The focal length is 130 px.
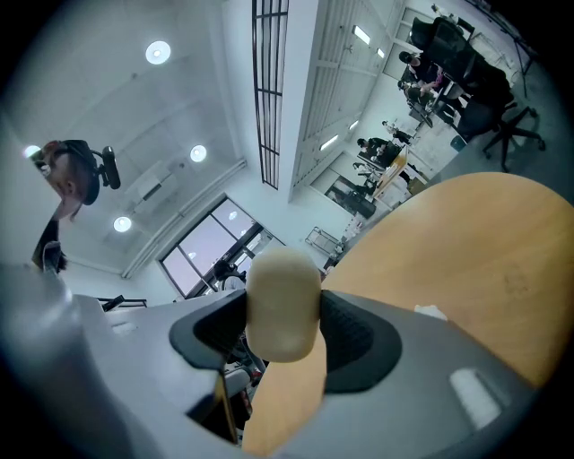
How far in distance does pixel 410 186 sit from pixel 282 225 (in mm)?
3373

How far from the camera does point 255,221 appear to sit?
4146 mm

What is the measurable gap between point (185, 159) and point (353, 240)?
5050 millimetres

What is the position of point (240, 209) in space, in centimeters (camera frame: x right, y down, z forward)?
(-150.1, -55.7, 431.7)

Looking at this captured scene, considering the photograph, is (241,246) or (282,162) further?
(241,246)

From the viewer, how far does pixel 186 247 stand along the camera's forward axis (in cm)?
368.4

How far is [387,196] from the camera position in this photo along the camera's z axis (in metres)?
2.908

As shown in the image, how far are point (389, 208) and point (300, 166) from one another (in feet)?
8.383

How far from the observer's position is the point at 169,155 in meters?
2.504

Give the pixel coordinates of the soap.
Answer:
[282, 304]

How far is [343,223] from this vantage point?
400.1cm

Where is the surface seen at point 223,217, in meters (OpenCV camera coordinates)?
(-2.051, -0.288, 4.198)

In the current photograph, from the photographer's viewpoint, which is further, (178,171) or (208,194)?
(208,194)

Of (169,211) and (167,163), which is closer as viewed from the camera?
(167,163)

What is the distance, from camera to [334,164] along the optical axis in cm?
478.1

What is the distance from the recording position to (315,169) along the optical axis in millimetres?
4662

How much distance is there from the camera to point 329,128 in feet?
10.840

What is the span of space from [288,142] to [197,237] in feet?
12.376
